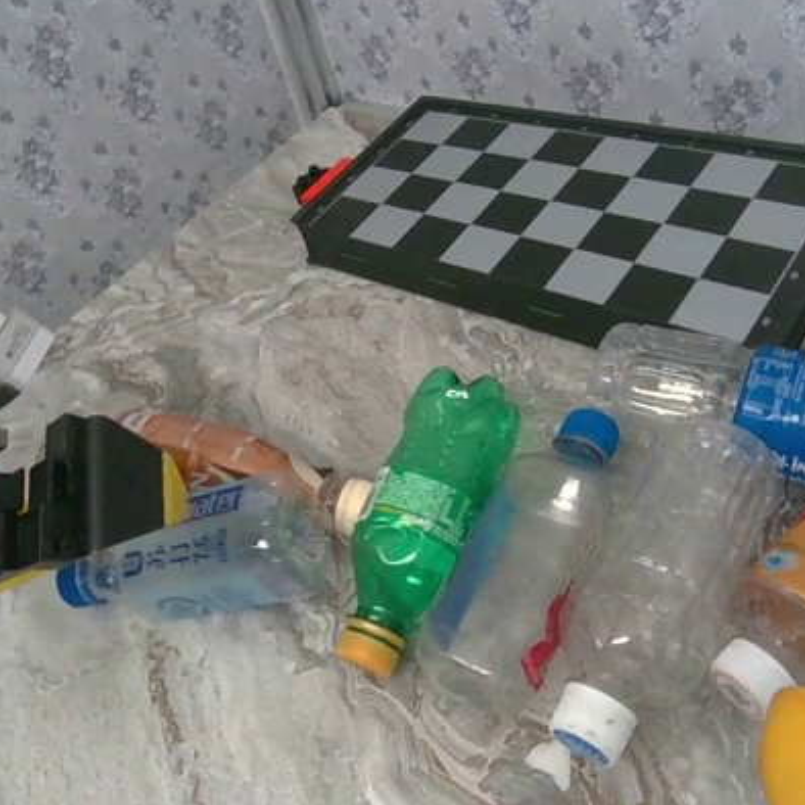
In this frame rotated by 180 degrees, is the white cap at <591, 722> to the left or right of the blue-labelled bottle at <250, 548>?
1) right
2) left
2) left

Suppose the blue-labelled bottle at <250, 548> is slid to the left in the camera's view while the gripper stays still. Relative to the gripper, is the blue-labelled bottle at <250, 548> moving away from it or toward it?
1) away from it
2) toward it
1) away from it

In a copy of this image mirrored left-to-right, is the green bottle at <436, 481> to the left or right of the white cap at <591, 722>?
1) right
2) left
1) right

